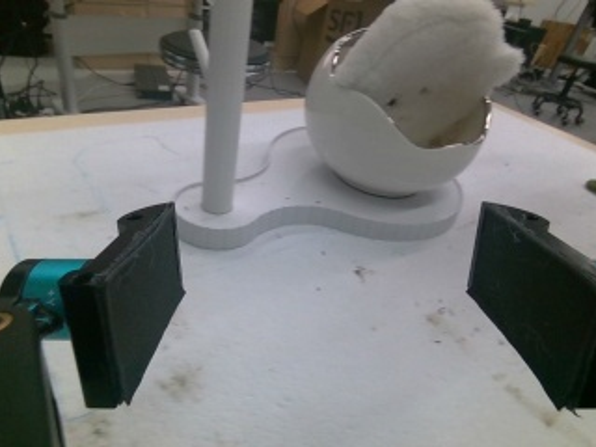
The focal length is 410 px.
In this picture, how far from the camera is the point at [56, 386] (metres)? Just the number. 0.163
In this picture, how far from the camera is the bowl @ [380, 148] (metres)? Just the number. 0.264
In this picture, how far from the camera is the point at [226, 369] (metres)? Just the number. 0.183
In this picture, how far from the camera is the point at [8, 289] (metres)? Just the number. 0.077
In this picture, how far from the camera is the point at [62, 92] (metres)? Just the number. 1.599
